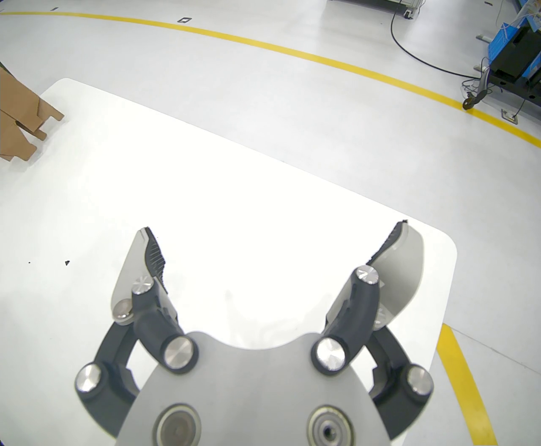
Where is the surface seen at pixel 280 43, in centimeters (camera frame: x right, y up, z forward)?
(14.3, 136.4, 156.5)

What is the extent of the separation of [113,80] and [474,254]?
2.38m

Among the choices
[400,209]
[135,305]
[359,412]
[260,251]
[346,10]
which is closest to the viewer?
[359,412]

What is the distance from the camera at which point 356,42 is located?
1.61 meters

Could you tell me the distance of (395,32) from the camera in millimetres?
1728

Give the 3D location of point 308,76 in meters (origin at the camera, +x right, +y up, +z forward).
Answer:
(0.320, 0.969, 1.398)

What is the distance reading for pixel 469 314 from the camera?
775mm

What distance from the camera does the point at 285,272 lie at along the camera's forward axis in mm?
286

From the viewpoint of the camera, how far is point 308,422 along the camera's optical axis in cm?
4.5

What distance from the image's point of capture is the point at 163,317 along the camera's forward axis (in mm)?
71

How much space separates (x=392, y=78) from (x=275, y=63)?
0.89 m

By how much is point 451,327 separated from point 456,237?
16.40 inches

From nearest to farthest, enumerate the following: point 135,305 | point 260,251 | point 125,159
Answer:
point 135,305 < point 260,251 < point 125,159

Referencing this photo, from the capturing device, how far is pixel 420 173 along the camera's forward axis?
1065mm

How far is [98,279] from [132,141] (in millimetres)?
265

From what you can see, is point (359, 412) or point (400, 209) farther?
point (400, 209)

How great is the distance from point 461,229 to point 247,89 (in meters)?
1.48

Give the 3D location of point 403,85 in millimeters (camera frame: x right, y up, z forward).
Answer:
(1021, 927, 1382)

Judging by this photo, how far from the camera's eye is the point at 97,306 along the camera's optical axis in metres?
0.28

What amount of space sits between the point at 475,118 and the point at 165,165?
6.412 feet

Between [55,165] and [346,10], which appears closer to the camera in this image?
[55,165]

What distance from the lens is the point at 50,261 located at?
1.011 feet
